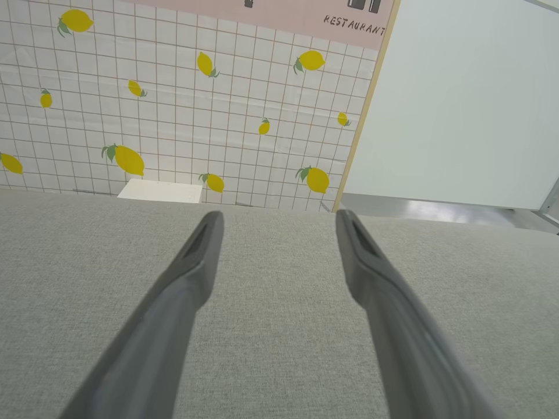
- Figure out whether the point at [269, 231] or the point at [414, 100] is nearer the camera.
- the point at [269, 231]
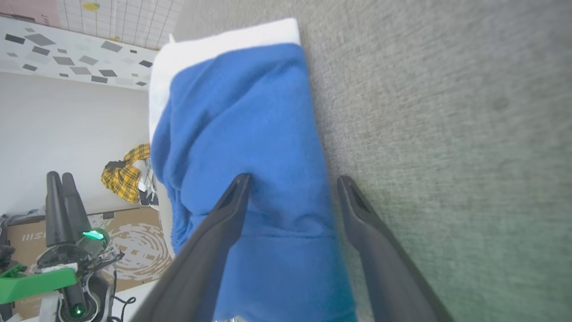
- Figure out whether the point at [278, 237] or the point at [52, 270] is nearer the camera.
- the point at [278, 237]
